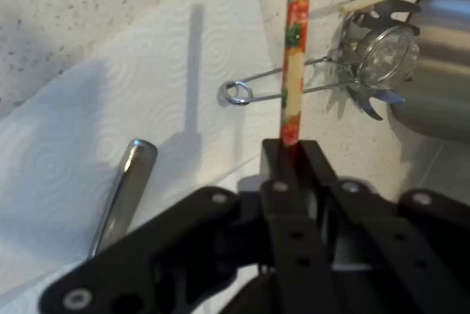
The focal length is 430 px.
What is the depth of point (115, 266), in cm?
9.2
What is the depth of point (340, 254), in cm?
11.8
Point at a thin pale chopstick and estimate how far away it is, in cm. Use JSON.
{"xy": [293, 56], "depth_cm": 15.5}
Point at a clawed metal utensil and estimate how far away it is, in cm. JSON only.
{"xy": [378, 56], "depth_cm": 29.7}
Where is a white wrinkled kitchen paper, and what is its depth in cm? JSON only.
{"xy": [9, 155], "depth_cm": 16.9}
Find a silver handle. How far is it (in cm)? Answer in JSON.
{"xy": [126, 191], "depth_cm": 21.0}
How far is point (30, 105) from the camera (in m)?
0.168
